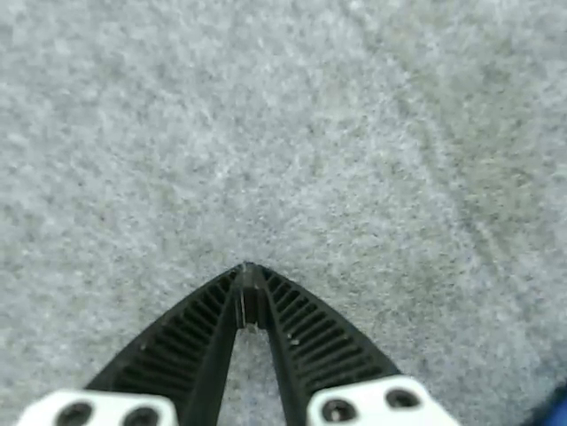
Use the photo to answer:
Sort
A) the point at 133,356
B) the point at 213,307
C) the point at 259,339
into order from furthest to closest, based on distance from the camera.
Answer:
1. the point at 259,339
2. the point at 213,307
3. the point at 133,356

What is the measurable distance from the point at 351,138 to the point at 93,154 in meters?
0.07

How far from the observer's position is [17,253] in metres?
0.12

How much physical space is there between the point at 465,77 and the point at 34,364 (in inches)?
6.01

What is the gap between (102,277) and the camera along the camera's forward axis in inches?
4.74

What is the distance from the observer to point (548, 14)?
0.334ft

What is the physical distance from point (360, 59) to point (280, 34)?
0.070 feet

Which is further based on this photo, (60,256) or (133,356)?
(60,256)

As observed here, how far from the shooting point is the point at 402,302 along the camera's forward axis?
12.4 centimetres

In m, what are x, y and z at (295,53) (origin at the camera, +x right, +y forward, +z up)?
(0.005, 0.104, 0.040)

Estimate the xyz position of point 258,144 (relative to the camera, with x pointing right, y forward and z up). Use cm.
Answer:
(-0.5, 11.0, 1.8)

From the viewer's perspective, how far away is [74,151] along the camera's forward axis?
0.362 ft

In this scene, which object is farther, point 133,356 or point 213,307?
point 213,307

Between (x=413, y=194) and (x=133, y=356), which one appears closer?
(x=133, y=356)

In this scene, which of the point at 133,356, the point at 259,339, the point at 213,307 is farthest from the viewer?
the point at 259,339

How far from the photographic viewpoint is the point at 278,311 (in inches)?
4.10

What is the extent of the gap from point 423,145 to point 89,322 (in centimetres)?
11.2

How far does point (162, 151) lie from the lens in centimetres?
11.1

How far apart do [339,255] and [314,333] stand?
31 millimetres

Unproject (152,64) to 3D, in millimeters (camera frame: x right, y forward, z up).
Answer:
(-31, 104, 37)

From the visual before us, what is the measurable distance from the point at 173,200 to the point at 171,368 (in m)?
0.05

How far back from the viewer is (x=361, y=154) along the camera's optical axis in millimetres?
111

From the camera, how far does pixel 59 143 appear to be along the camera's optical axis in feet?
0.36
